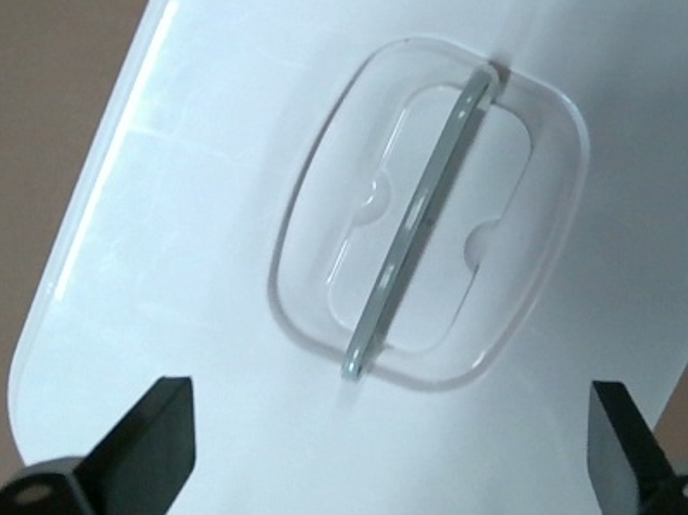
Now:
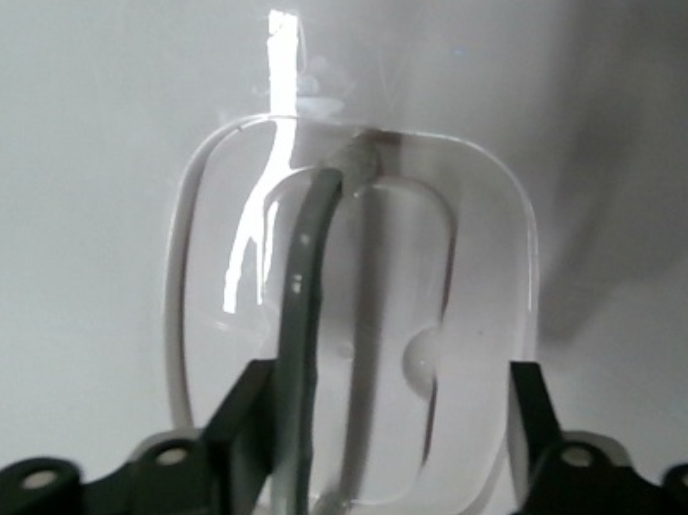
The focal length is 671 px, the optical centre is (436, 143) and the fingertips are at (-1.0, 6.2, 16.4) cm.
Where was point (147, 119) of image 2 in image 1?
[345, 13]
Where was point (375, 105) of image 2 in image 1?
[508, 51]
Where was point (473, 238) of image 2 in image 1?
[540, 166]
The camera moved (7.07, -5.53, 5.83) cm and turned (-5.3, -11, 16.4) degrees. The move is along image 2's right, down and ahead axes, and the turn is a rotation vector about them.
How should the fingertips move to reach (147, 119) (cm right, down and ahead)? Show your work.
In image 1: (345, 13)
Lens distortion: small
With the camera's turn undone = (345, 13) rotated by (5.3, 11, -16.4) degrees = (430, -37)
Parallax in x = 430 - 147 = 283 px
Pixels from centre = 430 - 436 = -6 px
Depth = (focal length × move right - pixels from centre × move ahead) / parallax = (671 × 7.07 - (-6) × 5.83) / 283 = (4743.97 - (-34.98)) / 283 = 4778.95 / 283 = 16.9 cm
Right of the camera = (x - centre x) × depth / focal length = (147 - 436) × 16.9 / 671 = -7.3 cm
Down from the camera = (y - centre y) × depth / focal length = (119 - 143) × 16.9 / 671 = -0.6 cm
From the fingertips = (right, down, depth) - fingertips = (-7.3, -0.6, 16.9) - (-1.0, 6.2, 16.4) = (-6.3, -6.8, 0.5) cm
Between the fingers? no
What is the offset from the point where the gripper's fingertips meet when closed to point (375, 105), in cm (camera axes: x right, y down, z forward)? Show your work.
In image 1: (508, 51)
Lens distortion: small
With the camera's turn undone = (508, 51) rotated by (5.3, 11, -16.4) degrees = (603, -54)
Parallax in x = 603 - 375 = 228 px
Pixels from centre = 603 - 436 = 167 px
Depth = (focal length × move right - pixels from centre × move ahead) / parallax = (671 × 7.07 - 167 × 5.83) / 228 = (4743.97 - 973.61) / 228 = 3770.36 / 228 = 16.5 cm
Right of the camera = (x - centre x) × depth / focal length = (375 - 436) × 16.5 / 671 = -1.5 cm
Down from the camera = (y - centre y) × depth / focal length = (105 - 143) × 16.5 / 671 = -0.9 cm
From the fingertips = (right, down, depth) - fingertips = (-1.5, -0.9, 16.5) - (-1.0, 6.2, 16.4) = (-0.5, -7.1, 0.1) cm
Between the fingers? no
